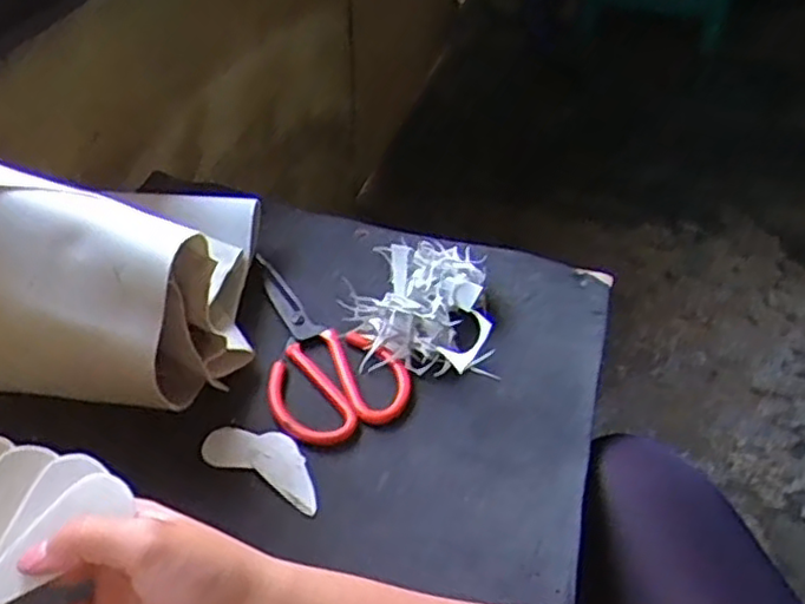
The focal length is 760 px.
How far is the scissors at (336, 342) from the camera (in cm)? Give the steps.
Edge pixels: (261, 274), (412, 387)
Real size across the line of sight ~ 14.9 cm
Size in pixels = sqrt((412 - 261)**2 + (387 - 274)**2) = 189 px
Depth = focal length * real size / size in pixels = 760 * 14.9 / 189 = 59.9 cm
